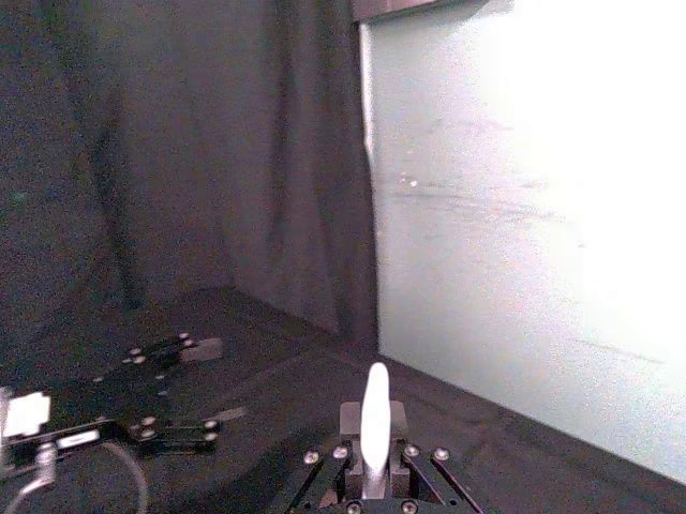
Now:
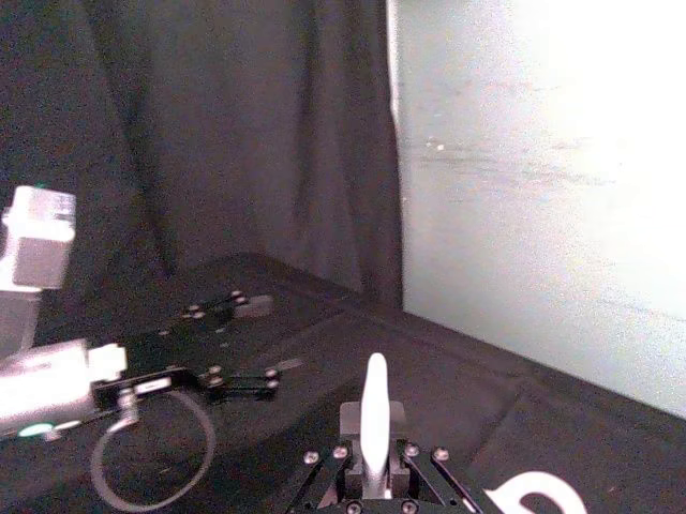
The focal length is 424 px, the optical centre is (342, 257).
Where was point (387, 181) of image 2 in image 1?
[360, 215]
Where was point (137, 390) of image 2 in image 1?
[60, 444]
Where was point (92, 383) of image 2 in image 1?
[7, 439]
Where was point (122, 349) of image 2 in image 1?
[47, 399]
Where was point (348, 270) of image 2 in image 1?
[321, 304]
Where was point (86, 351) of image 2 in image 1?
[6, 402]
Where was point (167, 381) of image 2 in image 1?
[95, 434]
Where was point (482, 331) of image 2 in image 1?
[456, 369]
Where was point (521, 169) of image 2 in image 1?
[491, 206]
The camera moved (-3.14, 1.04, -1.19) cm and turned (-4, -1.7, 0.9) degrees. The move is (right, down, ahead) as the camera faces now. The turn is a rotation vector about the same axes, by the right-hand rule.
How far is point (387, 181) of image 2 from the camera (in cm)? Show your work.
Match in image 1: (360, 215)
Lens distortion: small
Corrected for the turn = (360, 215) rotated by (4, 1.7, -0.9) degrees = (372, 184)
Disparity in x = 372 - 387 = -15 px
Pixels from centre = 372 - 342 = 30 px
Depth = (focal length · move right - pixels from centre · move ahead) / disparity = (424 · (-3.14) - 30 · (-1.19)) / (-15) = (-1331.36 - (-35.7)) / (-15) = -1295.66 / (-15) = 86.4 cm
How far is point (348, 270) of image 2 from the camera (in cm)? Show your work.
Match in image 1: (321, 304)
Lens distortion: small
Corrected for the turn = (321, 304) rotated by (4, 1.7, -0.9) degrees = (334, 274)
Disparity in x = 334 - 348 = -14 px
Pixels from centre = 334 - 342 = -8 px
Depth = (focal length · move right - pixels from centre · move ahead) / disparity = (424 · (-3.14) - (-8) · (-1.19)) / (-14) = (-1331.36 - 9.52) / (-14) = -1340.88 / (-14) = 95.8 cm
